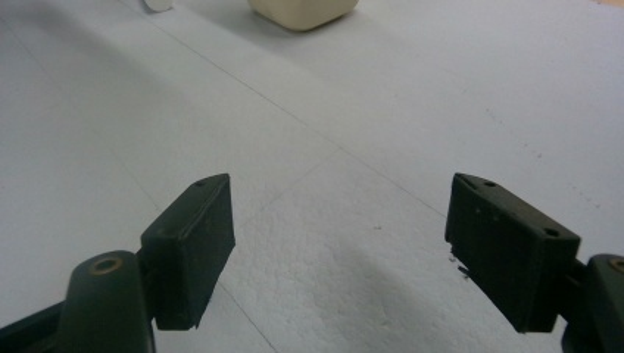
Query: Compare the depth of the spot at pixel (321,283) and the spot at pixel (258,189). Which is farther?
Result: the spot at pixel (258,189)
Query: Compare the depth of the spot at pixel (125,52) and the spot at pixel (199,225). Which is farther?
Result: the spot at pixel (125,52)
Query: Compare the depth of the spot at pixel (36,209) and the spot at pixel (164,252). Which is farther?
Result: the spot at pixel (36,209)
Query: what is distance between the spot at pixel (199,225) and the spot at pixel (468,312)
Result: 107 mm
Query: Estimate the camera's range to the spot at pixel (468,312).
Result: 122 mm
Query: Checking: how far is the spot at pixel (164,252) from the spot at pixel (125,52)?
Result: 244 mm
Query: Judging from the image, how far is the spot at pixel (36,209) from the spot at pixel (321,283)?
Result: 145 mm
